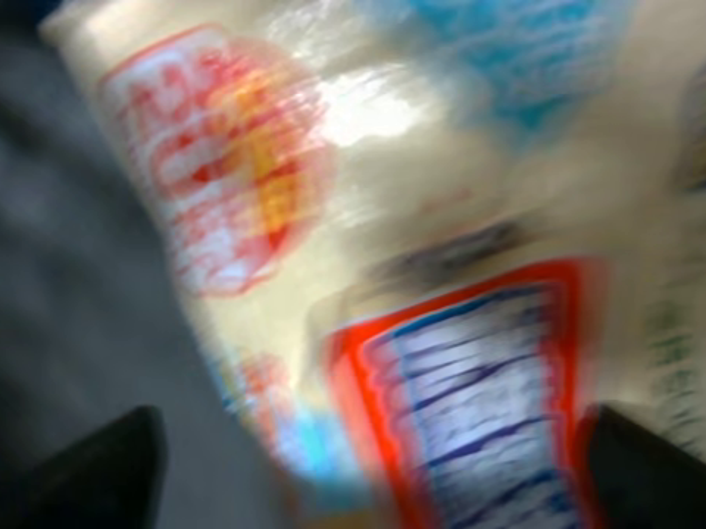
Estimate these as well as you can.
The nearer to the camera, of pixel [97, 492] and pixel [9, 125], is pixel [97, 492].
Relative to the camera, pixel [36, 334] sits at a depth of 13 cm.
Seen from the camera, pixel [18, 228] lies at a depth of 12 cm.
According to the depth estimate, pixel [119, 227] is 12 cm from the camera.
